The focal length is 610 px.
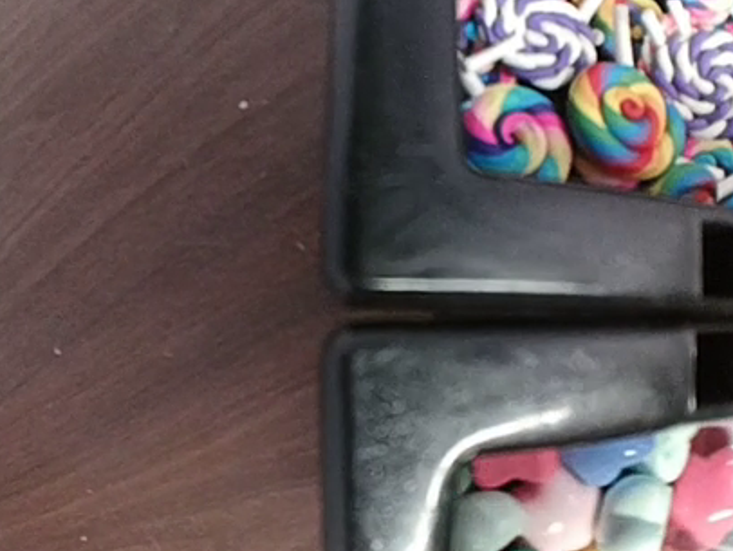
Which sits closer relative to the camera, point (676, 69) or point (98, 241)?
point (676, 69)

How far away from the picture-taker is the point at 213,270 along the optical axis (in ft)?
0.710

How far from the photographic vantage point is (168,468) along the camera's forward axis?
22.5 centimetres

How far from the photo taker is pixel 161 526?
0.227 metres

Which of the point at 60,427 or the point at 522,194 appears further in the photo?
the point at 60,427

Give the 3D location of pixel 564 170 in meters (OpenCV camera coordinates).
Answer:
(0.042, -0.023, 0.124)

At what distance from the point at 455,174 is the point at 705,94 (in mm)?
118

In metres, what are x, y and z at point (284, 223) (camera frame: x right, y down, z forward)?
(-0.028, -0.018, 0.209)

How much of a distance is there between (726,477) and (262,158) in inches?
6.87

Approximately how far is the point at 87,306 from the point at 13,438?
8.4 centimetres

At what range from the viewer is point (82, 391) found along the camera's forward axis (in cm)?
23.5

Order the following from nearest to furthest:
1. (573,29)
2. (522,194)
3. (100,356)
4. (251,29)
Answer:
(522,194), (573,29), (251,29), (100,356)

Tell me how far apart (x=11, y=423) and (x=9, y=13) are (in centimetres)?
19.7

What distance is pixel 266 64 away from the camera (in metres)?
0.209

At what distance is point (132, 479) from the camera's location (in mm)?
230

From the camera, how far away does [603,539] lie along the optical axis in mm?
110

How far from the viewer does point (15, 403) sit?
9.71 inches

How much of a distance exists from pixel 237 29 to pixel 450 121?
19.2cm

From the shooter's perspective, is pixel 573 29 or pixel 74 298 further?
pixel 74 298

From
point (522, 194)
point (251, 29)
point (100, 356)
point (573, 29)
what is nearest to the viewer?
point (522, 194)

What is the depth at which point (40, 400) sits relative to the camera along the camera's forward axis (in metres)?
0.242

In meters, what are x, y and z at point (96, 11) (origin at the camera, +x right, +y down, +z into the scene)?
(-0.117, -0.115, 0.230)

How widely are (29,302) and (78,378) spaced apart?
0.042 metres
